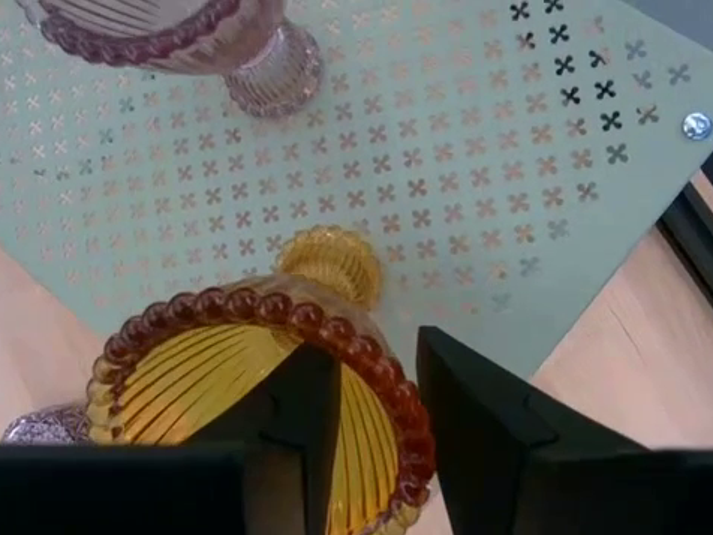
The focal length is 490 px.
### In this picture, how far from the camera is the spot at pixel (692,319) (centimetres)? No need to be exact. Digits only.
28

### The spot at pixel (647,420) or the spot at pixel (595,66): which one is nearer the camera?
spot at pixel (595,66)

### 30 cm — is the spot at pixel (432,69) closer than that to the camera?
Yes.

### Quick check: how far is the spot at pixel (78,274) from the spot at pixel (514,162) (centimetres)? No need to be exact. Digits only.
18

